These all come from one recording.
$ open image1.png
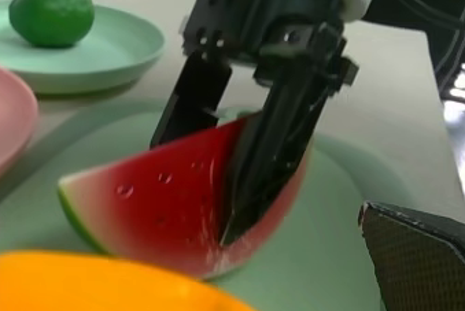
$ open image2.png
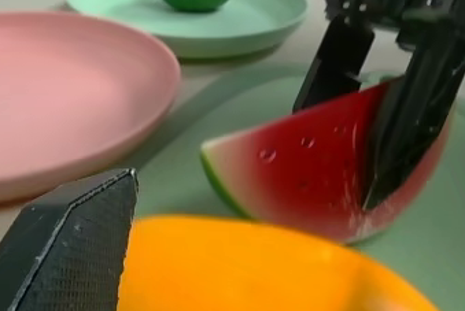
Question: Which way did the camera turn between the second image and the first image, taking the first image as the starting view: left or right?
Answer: left

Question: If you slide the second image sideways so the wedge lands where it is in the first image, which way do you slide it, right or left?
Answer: left

